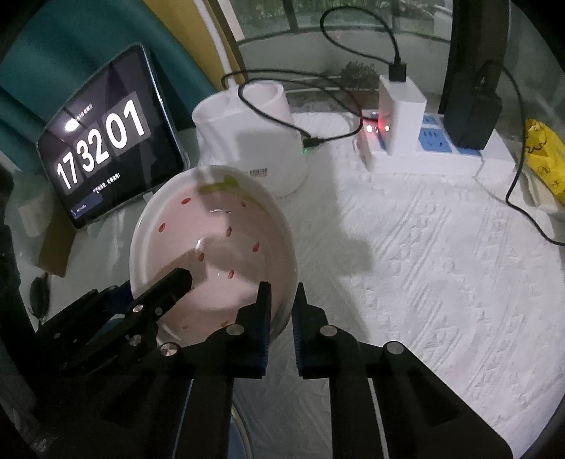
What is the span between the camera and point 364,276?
0.149m

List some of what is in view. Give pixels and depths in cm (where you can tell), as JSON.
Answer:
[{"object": "charger", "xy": [404, 120], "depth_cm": 12.5}, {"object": "yellow bag", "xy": [544, 155]}, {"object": "white patterned cloth", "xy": [441, 265], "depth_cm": 13.5}]

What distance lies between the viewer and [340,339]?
2.83 inches

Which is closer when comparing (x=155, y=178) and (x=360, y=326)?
(x=360, y=326)

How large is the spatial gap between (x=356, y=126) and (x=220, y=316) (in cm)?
22.5

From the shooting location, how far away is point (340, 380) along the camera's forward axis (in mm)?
52

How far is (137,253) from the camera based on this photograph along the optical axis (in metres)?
0.131

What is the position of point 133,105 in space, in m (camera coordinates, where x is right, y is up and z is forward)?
(-0.159, 0.137, 0.168)

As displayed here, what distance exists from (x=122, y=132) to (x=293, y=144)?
0.197 m

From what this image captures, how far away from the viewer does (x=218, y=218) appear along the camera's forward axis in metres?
0.158

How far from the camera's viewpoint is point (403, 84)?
0.385 feet

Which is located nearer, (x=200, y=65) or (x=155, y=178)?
(x=200, y=65)

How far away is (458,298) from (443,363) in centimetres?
5.2

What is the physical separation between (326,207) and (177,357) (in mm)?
155

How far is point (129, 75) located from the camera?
0.147 meters

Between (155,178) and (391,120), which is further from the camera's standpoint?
(155,178)

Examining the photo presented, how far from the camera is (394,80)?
4.73 inches

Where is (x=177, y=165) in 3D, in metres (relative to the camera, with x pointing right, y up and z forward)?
(-0.113, 0.072, 0.215)
